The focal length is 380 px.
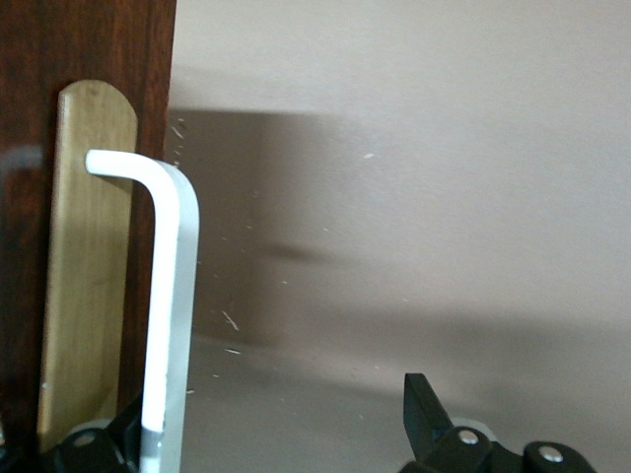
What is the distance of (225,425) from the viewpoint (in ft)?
0.918

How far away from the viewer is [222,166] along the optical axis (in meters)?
0.273

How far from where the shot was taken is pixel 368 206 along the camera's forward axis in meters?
0.252

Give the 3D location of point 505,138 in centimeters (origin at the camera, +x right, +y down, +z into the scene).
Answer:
(11.5, -6.3, 23.3)

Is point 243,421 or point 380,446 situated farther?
point 243,421

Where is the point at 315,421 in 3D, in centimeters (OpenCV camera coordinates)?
(-0.3, 12.6, 26.6)

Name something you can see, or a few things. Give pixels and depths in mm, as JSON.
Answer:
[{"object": "handle", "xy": [169, 315], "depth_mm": 103}]

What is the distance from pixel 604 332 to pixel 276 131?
9.49 inches

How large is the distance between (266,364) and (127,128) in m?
0.193

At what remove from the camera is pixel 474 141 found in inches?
9.32

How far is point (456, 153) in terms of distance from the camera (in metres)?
0.239

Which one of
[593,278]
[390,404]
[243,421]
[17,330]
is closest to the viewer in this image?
[17,330]

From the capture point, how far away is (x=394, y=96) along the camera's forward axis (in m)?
0.246

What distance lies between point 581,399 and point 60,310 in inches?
10.77

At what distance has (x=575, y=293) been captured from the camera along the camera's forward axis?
0.228m

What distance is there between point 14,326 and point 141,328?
0.048m

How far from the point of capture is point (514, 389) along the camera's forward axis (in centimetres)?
23.7

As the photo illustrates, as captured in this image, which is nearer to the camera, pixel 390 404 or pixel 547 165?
pixel 547 165
